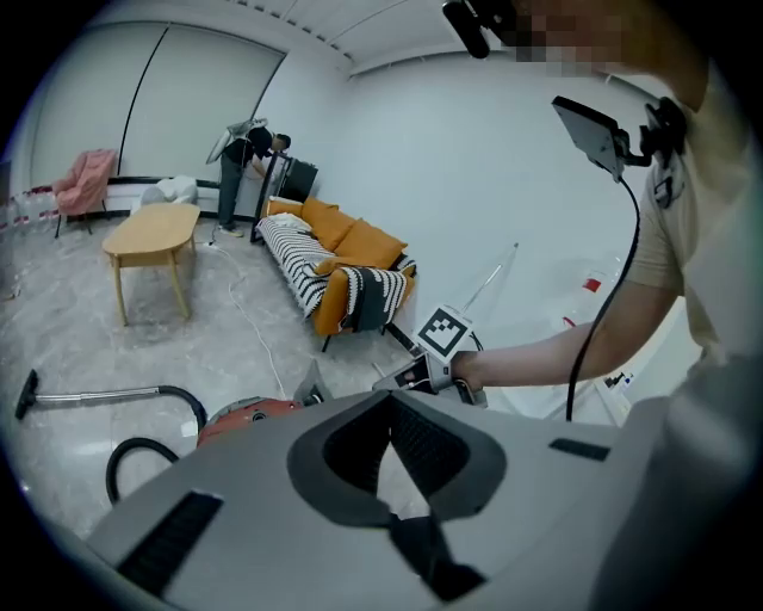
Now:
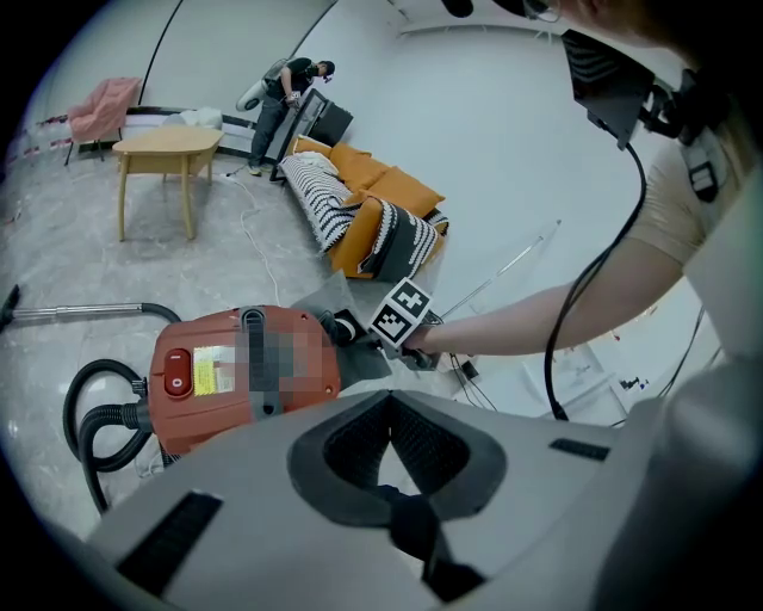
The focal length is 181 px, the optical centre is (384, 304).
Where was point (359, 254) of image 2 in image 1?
[336, 316]
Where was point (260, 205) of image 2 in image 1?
[244, 272]
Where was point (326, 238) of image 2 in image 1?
[306, 304]
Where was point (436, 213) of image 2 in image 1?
[403, 257]
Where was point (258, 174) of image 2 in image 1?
[239, 236]
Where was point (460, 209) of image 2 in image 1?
[427, 248]
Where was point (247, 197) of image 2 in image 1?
[231, 265]
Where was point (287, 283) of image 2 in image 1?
[279, 348]
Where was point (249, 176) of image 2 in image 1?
[230, 239]
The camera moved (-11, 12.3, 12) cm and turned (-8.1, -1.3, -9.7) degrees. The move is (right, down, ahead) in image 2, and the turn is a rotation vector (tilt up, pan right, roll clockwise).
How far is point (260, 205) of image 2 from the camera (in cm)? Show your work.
Match in image 1: (244, 272)
Lens distortion: too large to triangulate
Depth ≈ 116.3 cm
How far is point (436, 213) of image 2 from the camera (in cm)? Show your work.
Match in image 1: (403, 257)
Lens distortion: too large to triangulate
Depth ≈ 112.6 cm
